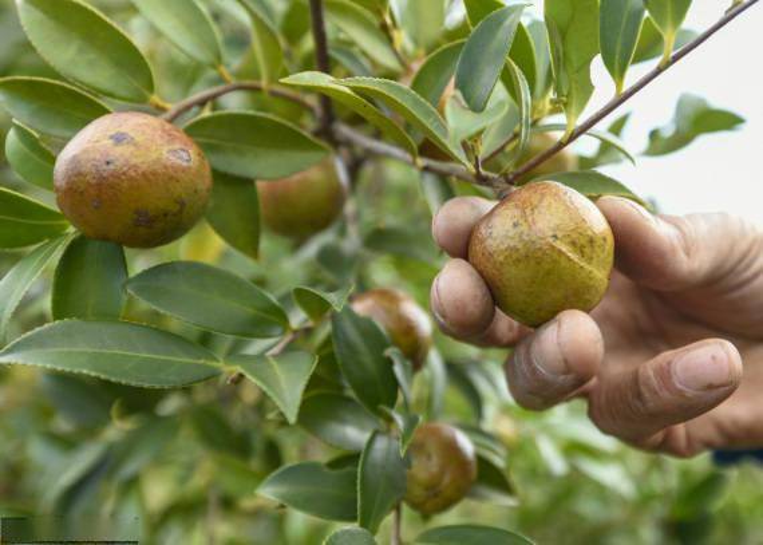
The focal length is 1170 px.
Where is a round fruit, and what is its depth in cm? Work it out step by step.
Pixel: (544, 252)
Edge pixels: (469, 253), (613, 252)
Apparent size = sqrt((613 - 469)^2 + (253 - 252)^2) = 144 px
Real size: about 3.6 cm
Distance from the camera = focal length * real size / apparent size = 1170 * 3.6 / 144 = 29.2 cm
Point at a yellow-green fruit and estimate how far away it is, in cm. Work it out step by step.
Pixel: (133, 181)
Edge pixels: (54, 173), (210, 189)
Apparent size = sqrt((210 - 54)^2 + (189 - 173)^2) = 157 px
Real size: about 4.1 cm
Distance from the camera = focal length * real size / apparent size = 1170 * 4.1 / 157 = 30.6 cm
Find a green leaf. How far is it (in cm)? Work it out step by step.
Pixel: (210, 299)
Edge pixels: (134, 276), (288, 323)
Apparent size = sqrt((288 - 134)^2 + (323 - 276)^2) = 161 px
Real size: about 4.5 cm
Distance from the camera = focal length * real size / apparent size = 1170 * 4.5 / 161 = 32.7 cm
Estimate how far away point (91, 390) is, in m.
0.433
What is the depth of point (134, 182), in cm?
30.4
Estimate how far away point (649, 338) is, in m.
0.427
